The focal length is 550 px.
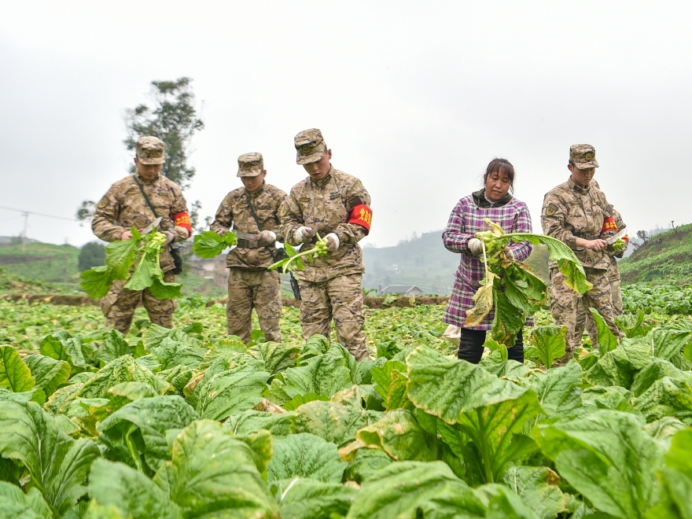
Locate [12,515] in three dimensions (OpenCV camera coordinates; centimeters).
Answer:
(-40, 31, 67)

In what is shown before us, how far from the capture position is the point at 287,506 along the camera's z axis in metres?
0.74

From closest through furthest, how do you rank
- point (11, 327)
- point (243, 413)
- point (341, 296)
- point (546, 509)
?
1. point (546, 509)
2. point (243, 413)
3. point (341, 296)
4. point (11, 327)

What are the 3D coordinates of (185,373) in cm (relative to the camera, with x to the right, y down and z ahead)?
(-42, 29, 145)

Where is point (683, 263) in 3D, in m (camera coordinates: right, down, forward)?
(14.41, 0.19, 23.25)

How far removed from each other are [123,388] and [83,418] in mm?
140

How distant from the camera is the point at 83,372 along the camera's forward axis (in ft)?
6.56

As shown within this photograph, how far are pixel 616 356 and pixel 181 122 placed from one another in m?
26.7

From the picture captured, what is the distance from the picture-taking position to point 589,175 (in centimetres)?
583

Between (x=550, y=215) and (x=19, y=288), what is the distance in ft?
68.0

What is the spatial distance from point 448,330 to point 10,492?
641cm

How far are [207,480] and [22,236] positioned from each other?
1562 inches

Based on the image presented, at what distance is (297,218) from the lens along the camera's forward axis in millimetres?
5489

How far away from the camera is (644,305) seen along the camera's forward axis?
1134 centimetres

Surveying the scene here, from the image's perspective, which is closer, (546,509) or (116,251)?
(546,509)

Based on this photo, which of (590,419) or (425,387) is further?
(425,387)

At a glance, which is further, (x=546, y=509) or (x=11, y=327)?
(x=11, y=327)

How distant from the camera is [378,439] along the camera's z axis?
90 cm

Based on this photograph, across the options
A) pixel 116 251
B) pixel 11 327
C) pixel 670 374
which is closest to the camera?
pixel 670 374

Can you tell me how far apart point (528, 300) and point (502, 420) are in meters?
1.47

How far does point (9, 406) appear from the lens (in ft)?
2.98

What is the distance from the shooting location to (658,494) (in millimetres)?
606

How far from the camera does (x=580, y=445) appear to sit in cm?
70
